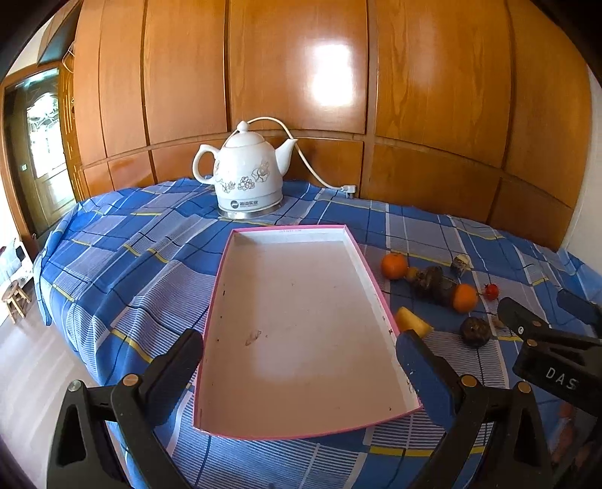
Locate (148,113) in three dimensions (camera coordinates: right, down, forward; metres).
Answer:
(-0.551, -0.545, 0.574)

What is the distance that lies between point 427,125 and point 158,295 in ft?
2.10

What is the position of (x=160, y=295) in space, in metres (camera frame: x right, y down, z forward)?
(-0.186, 0.045, 0.269)

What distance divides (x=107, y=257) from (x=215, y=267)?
285 millimetres

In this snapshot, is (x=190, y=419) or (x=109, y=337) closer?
(x=190, y=419)

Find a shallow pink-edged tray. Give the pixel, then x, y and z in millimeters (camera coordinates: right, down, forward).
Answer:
(313, 313), at (17, 60, 264)

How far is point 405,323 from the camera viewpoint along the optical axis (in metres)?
0.23

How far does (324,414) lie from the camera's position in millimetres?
171

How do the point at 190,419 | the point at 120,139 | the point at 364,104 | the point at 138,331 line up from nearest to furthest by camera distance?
the point at 190,419
the point at 138,331
the point at 364,104
the point at 120,139

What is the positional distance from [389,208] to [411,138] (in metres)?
0.19

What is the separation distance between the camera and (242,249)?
1.196ft

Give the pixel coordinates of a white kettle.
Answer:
(248,177)

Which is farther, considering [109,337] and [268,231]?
[268,231]

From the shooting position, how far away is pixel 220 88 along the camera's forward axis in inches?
19.44

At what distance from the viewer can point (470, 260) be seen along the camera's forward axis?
36.1 centimetres

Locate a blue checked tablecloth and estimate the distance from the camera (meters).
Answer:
(124, 271), 0.297 meters

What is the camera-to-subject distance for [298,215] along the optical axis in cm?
47.6

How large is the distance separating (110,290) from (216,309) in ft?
0.61

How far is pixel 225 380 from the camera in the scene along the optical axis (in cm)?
19.5

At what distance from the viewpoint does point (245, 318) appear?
0.26 meters
